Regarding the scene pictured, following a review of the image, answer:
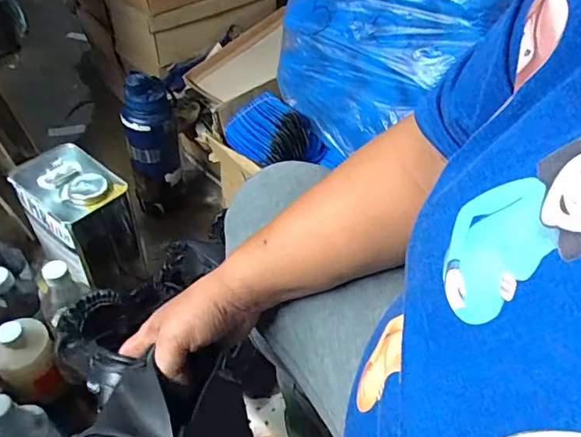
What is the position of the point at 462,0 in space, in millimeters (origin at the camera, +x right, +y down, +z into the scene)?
(207, -262, 581)

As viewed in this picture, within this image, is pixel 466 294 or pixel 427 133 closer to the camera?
pixel 466 294

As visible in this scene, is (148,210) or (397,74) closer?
(397,74)

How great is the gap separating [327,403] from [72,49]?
131.4 cm

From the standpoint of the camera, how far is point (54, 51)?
4.399 feet

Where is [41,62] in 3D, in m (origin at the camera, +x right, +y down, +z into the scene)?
(-0.634, -0.400, 1.296)

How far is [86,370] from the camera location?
1.471 feet

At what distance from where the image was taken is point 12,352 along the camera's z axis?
675 millimetres

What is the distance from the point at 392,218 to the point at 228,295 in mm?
138

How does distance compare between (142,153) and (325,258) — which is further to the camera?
(142,153)

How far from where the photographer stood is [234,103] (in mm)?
871

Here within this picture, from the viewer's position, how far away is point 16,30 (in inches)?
54.85

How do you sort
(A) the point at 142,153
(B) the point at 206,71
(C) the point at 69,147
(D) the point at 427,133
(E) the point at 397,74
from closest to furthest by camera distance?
(D) the point at 427,133, (E) the point at 397,74, (C) the point at 69,147, (A) the point at 142,153, (B) the point at 206,71

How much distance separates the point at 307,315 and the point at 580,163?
290 mm

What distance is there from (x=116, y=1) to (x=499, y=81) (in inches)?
35.27

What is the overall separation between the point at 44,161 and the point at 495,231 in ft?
2.456

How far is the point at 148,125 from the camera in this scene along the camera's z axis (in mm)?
853

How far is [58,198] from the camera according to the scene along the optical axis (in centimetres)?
72.7

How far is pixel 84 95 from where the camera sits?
4.114 feet

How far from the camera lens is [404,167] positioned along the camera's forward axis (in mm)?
340

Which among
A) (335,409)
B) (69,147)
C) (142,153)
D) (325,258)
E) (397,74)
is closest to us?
(325,258)

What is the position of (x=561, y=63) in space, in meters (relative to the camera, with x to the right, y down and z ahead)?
(0.106, -0.060, 0.188)

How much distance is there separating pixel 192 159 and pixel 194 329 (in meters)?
0.791
